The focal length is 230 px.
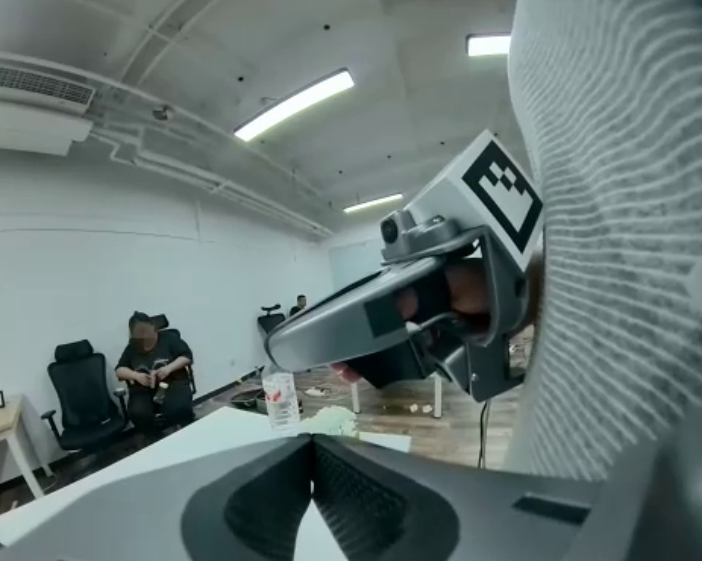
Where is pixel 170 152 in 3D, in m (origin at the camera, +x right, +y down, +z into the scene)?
(-2.063, -1.668, 2.138)

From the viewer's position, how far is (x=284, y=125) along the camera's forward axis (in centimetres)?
323.2

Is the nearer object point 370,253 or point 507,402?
point 507,402

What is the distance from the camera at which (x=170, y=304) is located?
216.3cm

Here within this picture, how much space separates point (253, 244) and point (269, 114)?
2.28 m

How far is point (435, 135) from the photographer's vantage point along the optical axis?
397.5 centimetres

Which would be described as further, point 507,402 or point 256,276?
point 256,276

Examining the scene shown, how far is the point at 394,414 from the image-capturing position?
5.976ft

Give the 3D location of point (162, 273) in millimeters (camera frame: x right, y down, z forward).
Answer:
(-2158, -161, 2143)

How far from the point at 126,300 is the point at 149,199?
4.228ft

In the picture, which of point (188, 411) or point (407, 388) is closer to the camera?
point (188, 411)

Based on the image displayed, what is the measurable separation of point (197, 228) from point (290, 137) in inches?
85.11

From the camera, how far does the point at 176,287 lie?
7.480 ft

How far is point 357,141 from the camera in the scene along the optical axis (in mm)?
4014

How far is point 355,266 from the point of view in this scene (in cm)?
598.4

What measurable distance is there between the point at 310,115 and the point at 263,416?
12.876ft

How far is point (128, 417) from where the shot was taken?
1.05 m

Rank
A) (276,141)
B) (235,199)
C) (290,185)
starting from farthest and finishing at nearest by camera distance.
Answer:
(290,185)
(276,141)
(235,199)

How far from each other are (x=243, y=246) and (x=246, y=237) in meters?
0.20

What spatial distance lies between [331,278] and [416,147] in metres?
3.62

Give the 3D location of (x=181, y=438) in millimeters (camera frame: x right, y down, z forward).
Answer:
(-447, 419, 414)

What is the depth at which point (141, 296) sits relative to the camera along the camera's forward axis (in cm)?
185.1

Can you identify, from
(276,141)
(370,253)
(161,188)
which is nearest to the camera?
(161,188)
